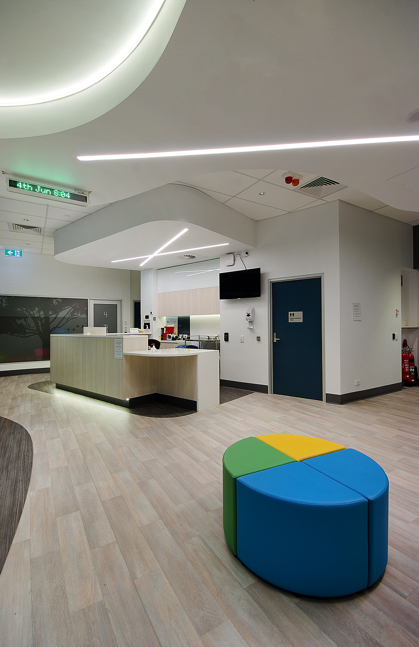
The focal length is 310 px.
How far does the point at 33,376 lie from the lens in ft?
27.9

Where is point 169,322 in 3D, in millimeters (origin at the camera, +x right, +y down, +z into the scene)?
(-1187, -30, 9172)

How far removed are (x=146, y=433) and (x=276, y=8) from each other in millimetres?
4030

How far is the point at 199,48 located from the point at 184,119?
0.65 meters

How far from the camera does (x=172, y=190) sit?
490 cm

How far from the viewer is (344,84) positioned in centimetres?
217

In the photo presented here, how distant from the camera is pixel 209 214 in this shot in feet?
17.4

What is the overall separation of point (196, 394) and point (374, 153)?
386cm

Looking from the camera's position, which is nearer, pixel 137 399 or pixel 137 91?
pixel 137 91

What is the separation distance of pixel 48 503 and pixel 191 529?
1.21m

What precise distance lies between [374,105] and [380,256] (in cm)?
431

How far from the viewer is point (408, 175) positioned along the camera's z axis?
11.3 feet

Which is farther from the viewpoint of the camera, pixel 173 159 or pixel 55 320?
pixel 55 320

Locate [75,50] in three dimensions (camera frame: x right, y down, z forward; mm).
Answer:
(-1025, -2091, 2363)

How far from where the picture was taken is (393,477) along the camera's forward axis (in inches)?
111

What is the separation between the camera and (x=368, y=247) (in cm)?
586

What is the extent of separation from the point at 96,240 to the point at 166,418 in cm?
365

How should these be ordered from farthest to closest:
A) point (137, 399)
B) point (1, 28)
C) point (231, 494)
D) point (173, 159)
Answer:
point (137, 399), point (173, 159), point (1, 28), point (231, 494)

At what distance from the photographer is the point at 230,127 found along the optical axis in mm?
2625

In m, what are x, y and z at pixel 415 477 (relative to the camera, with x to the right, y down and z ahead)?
(1.88, 1.40, 2.81)

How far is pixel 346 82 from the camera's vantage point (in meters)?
2.15

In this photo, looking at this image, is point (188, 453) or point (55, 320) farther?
point (55, 320)

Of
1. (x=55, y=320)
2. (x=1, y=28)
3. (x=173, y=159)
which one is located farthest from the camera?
(x=55, y=320)
